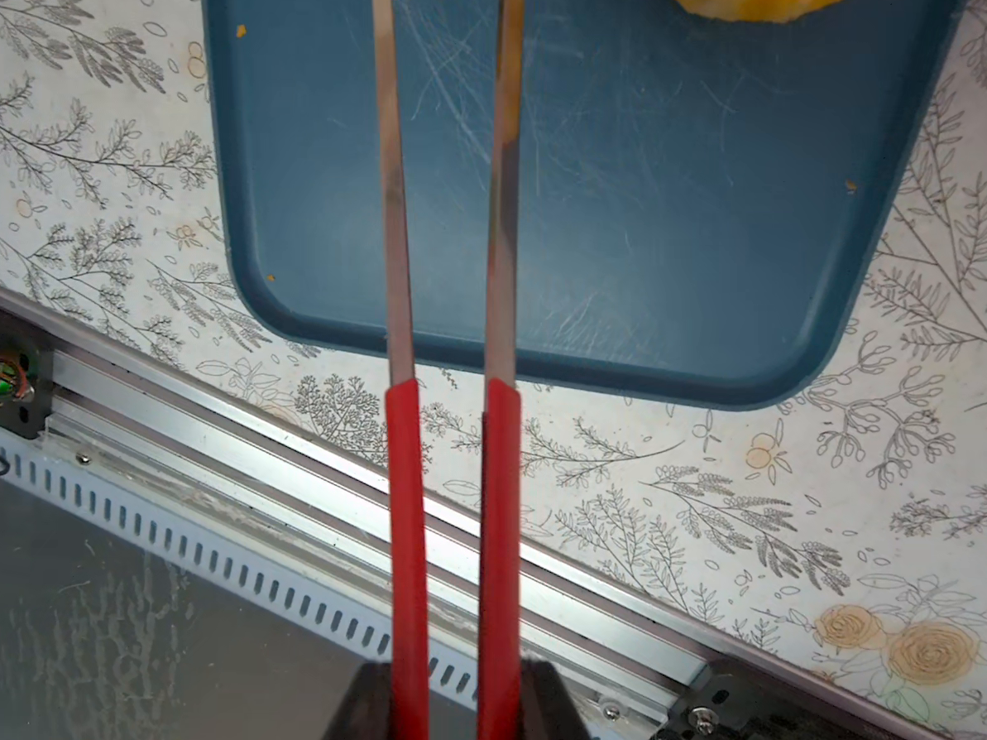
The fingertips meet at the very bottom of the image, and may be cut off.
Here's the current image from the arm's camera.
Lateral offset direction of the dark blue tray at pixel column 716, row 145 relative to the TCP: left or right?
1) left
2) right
2
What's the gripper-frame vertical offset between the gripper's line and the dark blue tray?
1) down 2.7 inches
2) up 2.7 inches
2
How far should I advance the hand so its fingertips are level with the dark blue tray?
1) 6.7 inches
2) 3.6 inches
1
